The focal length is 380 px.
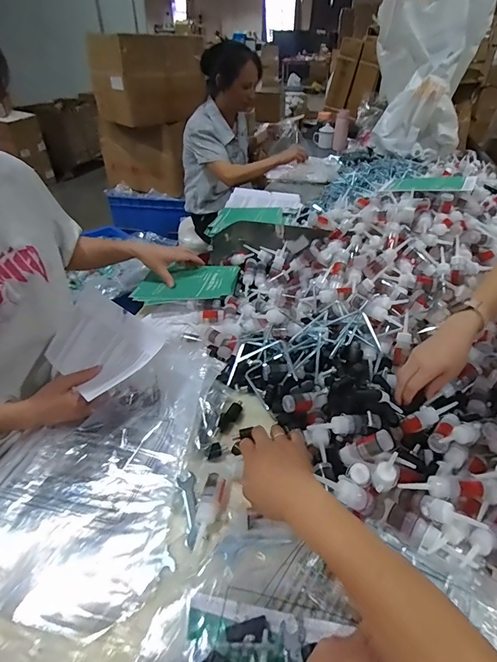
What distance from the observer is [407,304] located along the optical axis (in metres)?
0.67

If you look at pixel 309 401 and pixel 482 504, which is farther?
pixel 309 401

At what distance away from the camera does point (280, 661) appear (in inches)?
15.52

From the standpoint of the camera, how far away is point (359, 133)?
74.76 inches

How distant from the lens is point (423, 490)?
18.96 inches

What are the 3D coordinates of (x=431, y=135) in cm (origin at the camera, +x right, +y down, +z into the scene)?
(71.9, -76.9, 137.1)

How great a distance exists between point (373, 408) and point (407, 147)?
1250 millimetres

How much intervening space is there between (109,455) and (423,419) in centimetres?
45.8

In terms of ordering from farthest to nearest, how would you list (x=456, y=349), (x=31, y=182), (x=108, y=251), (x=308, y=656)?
1. (x=108, y=251)
2. (x=31, y=182)
3. (x=456, y=349)
4. (x=308, y=656)

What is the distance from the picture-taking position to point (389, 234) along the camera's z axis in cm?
76.3

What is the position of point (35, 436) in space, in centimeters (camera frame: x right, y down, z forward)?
(-31.6, 15.3, 61.6)

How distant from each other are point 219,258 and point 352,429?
1.930 feet

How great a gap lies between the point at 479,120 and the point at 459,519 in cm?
231.8

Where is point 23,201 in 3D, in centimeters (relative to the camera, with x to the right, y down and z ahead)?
(-43.8, -26.0, 76.4)

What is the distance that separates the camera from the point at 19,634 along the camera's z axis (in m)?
0.45

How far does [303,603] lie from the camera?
43.8 centimetres

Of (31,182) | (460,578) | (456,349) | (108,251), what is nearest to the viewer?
(460,578)

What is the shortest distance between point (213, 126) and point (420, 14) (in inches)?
33.64

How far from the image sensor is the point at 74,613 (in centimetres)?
45.3

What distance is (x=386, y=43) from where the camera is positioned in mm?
1328

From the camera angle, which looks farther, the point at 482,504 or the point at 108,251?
the point at 108,251

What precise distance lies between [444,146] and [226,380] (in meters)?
1.35

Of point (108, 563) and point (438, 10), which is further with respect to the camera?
point (438, 10)
